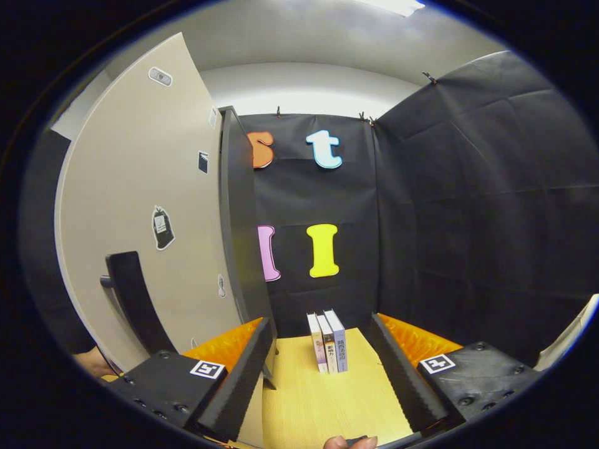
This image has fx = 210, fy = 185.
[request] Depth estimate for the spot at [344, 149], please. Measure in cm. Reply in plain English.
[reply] It's roughly 106.1 centimeters from the lens.
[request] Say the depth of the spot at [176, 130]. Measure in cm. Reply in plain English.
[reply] The spot at [176, 130] sits about 21.6 centimeters away.
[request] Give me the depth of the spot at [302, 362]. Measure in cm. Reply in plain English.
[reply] Close to 58.7 centimeters.
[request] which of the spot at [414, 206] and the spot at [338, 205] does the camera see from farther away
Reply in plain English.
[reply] The spot at [338, 205] is further away.
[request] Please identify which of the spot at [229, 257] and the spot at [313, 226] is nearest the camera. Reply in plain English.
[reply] That would be the spot at [229, 257].
